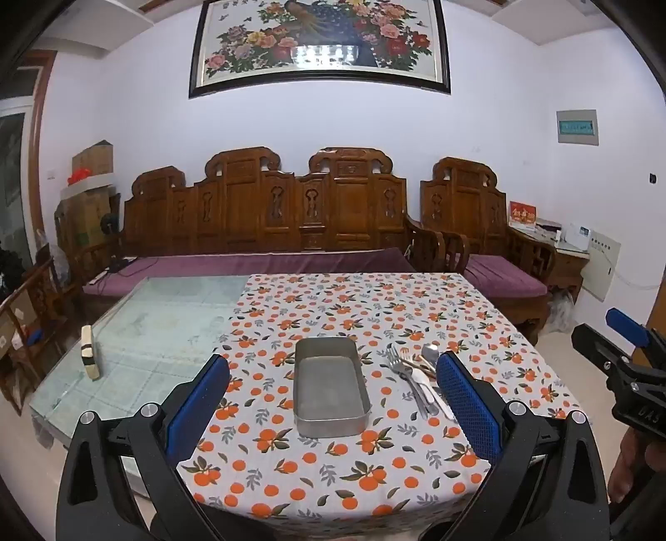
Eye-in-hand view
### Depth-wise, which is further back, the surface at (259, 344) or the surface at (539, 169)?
The surface at (539, 169).

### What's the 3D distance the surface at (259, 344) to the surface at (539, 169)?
2.30 meters.

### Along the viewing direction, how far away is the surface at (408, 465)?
0.31 meters.

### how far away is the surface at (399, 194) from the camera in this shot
1.51 meters.

